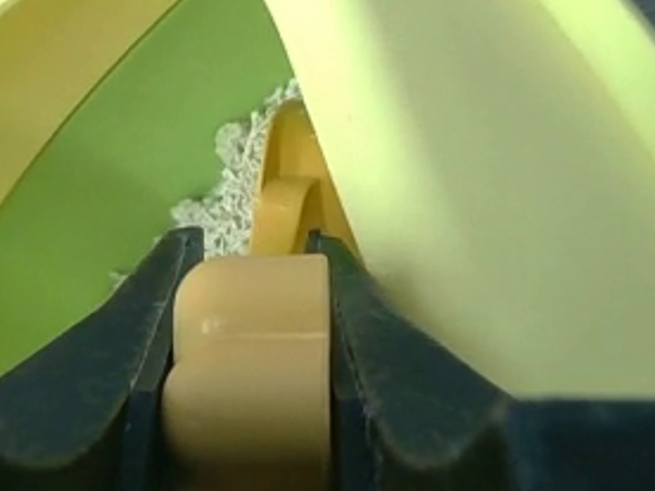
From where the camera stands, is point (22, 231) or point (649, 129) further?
point (22, 231)

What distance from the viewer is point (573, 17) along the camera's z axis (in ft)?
0.594

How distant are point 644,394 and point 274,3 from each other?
0.271 ft

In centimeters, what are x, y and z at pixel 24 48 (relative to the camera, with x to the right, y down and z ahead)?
(-7.9, -5.2, 23.6)

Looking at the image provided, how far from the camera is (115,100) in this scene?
292 mm

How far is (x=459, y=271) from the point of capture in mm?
132

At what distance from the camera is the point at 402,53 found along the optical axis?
147 millimetres

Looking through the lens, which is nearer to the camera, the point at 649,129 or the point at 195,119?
the point at 649,129

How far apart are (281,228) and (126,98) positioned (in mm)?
153

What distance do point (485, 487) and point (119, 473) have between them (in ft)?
0.149

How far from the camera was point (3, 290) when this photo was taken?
340mm

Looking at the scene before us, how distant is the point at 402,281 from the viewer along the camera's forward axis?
0.433 ft

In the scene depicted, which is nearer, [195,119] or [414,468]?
[414,468]

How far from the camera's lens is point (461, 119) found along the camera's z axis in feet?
0.483

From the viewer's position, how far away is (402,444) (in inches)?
2.69

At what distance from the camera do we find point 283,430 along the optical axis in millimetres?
92

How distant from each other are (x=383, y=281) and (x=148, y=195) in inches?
8.47

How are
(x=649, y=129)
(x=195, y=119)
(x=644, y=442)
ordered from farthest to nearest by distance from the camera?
(x=195, y=119) → (x=649, y=129) → (x=644, y=442)

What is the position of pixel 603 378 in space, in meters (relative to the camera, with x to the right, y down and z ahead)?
(0.039, 0.018, 0.138)

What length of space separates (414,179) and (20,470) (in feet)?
0.308

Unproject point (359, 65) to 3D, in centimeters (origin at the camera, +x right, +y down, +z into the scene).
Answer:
(0.5, -2.8, 14.2)

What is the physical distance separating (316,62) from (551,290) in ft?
0.161

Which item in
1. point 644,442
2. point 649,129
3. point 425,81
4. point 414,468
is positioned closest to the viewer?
point 644,442
